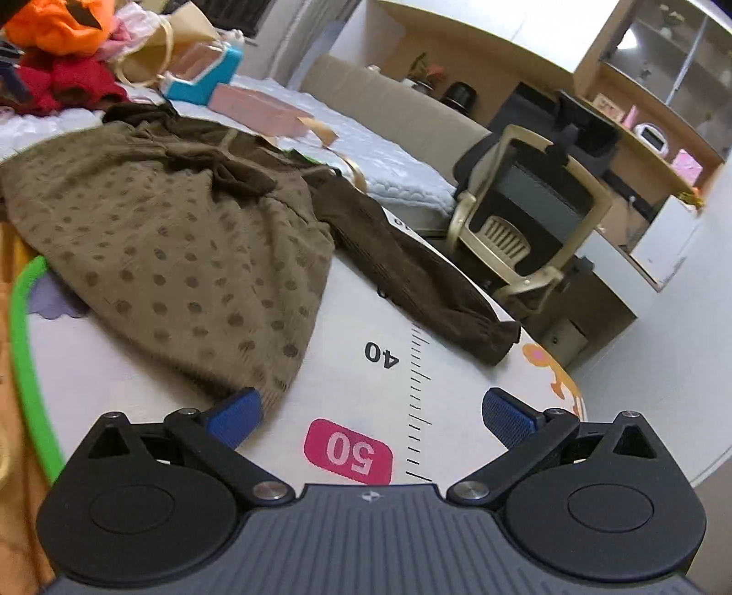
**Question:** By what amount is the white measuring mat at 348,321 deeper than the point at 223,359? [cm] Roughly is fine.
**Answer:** approx. 10 cm

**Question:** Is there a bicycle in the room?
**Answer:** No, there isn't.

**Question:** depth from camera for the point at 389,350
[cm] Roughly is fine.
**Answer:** approx. 29 cm

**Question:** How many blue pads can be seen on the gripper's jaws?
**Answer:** There are two blue pads.

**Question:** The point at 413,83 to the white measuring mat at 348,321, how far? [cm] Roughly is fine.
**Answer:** approx. 198 cm

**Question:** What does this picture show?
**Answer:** A gripper reaches over a white surface with ruler markings where a brown spotted garment is spread out, with a chair, a bed and shelves in the background.

